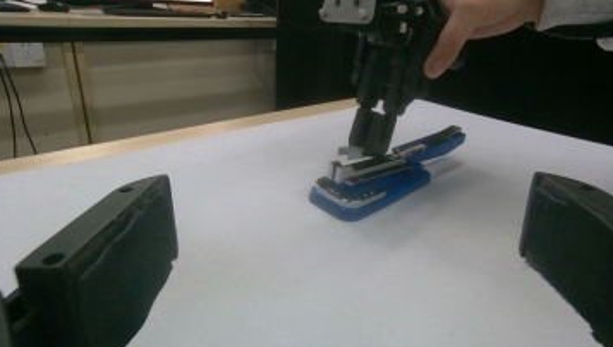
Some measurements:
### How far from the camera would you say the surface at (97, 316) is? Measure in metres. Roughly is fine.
0.06 metres

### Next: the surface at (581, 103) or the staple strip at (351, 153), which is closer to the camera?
The staple strip at (351, 153)

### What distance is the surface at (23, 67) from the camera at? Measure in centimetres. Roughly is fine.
122 centimetres

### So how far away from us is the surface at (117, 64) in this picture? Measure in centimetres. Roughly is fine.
139 centimetres

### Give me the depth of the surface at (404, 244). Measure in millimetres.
292 millimetres

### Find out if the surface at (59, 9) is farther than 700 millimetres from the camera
Yep

